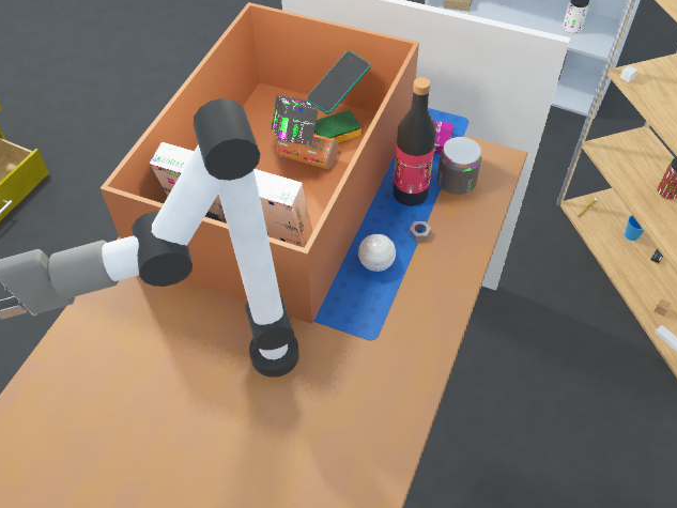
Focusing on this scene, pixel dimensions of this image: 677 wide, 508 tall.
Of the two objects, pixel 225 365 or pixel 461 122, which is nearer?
pixel 225 365

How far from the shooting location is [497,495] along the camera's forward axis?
2.096 metres

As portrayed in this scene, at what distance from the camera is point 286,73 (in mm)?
1726

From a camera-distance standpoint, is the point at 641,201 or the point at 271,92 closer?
the point at 271,92

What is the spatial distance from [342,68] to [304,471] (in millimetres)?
824

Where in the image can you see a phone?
(338, 82)

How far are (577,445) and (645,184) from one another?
2.888ft

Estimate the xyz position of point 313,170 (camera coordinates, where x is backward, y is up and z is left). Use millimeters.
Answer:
(-1603, 185, 55)

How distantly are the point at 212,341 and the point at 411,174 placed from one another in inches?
20.26

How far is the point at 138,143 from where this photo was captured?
135.1 cm

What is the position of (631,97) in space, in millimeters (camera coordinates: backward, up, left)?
(-2176, 469, -880)

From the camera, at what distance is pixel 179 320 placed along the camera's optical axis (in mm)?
1377

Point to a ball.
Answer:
(377,252)

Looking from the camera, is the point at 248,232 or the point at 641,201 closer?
the point at 248,232

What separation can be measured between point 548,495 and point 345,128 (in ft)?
4.042

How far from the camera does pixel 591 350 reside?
93.73 inches

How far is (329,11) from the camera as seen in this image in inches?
74.75

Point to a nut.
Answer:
(419, 235)

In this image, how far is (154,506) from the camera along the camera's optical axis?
116.5 centimetres

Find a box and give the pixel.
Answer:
(294, 120)

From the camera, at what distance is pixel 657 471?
2.135 metres
